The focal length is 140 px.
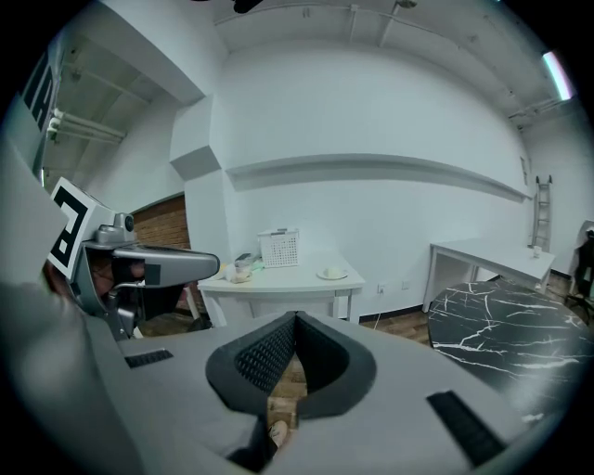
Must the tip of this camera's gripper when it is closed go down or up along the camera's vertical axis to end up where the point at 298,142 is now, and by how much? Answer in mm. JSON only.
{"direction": "up", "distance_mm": 726}

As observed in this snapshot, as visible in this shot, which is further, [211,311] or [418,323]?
[418,323]

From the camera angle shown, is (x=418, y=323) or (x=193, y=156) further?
(x=418, y=323)

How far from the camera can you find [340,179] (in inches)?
40.94

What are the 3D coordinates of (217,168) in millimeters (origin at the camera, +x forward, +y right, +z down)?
(900, -605, -525)

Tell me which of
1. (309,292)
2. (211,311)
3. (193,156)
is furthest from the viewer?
(193,156)

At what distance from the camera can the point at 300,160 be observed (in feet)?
3.11

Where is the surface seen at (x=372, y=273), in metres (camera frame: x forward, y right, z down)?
(1.112, 0.639, 0.300)

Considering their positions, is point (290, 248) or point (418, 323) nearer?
point (290, 248)

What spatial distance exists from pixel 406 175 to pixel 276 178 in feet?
3.71

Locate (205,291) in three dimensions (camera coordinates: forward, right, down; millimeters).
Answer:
(632, -488, 280)

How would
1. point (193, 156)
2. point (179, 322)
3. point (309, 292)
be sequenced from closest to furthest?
point (309, 292) → point (193, 156) → point (179, 322)

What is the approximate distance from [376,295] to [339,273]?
0.81 m

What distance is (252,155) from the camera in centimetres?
89.8

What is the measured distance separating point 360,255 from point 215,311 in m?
1.10

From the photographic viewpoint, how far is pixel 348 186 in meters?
1.04

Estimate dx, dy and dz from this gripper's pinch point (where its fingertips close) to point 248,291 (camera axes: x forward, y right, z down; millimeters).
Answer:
(467, -213, 180)

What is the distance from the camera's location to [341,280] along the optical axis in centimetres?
58.4

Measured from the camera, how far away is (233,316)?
1152mm

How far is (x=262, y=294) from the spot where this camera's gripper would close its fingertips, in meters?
0.54

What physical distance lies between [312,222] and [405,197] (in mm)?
841

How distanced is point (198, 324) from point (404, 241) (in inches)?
84.02

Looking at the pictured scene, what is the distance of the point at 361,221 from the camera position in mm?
1068

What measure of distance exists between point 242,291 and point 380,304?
1.23m

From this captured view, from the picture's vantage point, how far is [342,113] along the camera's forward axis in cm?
81.7

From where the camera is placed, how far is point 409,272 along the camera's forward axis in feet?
3.55

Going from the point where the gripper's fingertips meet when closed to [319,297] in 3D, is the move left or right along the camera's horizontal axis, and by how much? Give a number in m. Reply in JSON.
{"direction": "right", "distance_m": 0.098}
